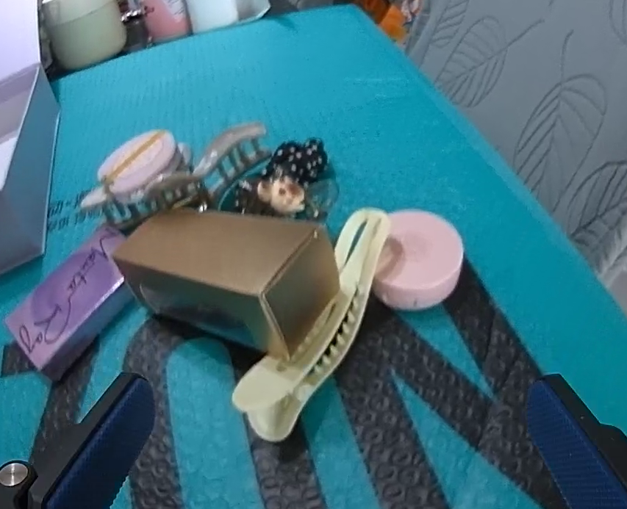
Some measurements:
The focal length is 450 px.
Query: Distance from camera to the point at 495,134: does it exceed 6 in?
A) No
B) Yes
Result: B
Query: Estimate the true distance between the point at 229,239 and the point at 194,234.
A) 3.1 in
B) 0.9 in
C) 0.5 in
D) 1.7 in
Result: B
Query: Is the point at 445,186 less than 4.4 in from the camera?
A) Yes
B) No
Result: B
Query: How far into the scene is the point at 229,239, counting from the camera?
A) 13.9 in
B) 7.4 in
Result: B
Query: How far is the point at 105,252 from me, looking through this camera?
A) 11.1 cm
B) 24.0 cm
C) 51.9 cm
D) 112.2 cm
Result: B
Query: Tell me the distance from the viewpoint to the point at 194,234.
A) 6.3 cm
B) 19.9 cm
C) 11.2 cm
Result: B
